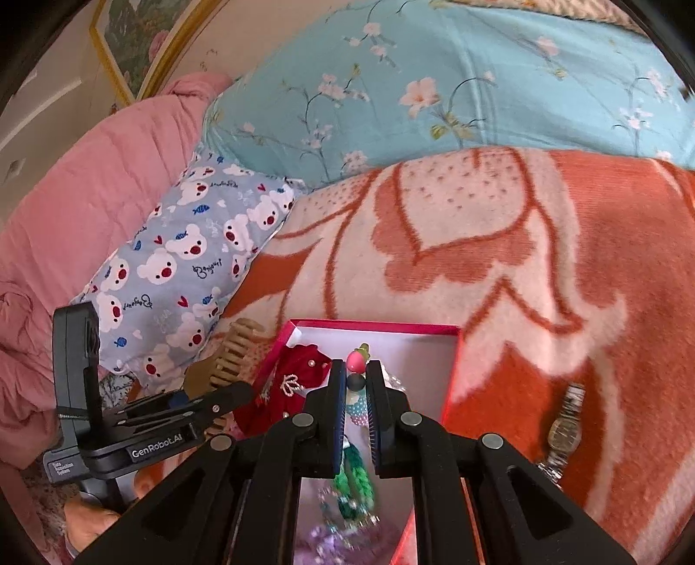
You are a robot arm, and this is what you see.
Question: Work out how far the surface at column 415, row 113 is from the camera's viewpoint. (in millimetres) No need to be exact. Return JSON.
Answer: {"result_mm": 338}

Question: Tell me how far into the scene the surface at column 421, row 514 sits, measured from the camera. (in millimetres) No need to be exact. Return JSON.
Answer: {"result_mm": 46}

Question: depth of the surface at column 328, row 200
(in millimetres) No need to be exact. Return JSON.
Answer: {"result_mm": 484}

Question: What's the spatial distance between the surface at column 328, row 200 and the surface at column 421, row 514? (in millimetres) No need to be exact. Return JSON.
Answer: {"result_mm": 501}

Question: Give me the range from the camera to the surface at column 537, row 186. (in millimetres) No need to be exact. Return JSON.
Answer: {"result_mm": 274}

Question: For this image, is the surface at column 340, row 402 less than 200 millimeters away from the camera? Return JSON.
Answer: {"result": true}

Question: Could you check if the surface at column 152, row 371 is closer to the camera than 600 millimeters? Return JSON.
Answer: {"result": true}

